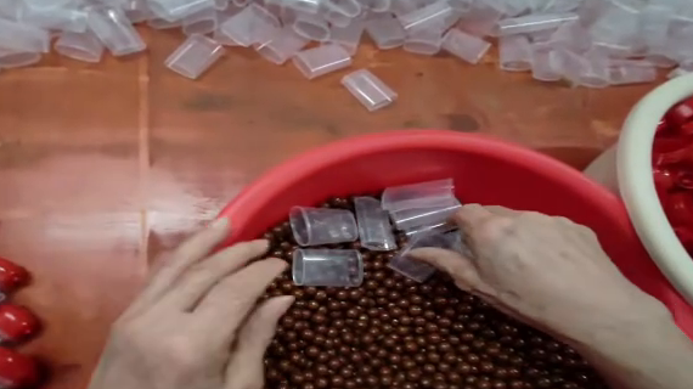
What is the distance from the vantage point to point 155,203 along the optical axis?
1.076 ft

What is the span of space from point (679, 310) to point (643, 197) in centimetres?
10.2

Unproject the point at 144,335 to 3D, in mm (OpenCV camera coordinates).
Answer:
(-80, 73, 136)

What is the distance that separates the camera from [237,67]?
41.5 centimetres

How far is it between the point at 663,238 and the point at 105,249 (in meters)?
0.41

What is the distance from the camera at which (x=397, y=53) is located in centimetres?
48.4

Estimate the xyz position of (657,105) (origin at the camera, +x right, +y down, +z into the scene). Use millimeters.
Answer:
(231, -85, 349)

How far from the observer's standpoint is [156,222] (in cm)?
32.0

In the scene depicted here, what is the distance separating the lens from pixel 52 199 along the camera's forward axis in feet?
1.02

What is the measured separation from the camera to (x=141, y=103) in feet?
1.23

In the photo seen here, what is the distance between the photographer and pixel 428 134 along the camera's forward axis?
0.28 meters

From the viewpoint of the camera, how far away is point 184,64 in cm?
39.7

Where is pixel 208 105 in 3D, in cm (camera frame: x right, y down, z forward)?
(-13.8, -11.3, 38.9)

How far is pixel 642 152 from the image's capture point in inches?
12.57
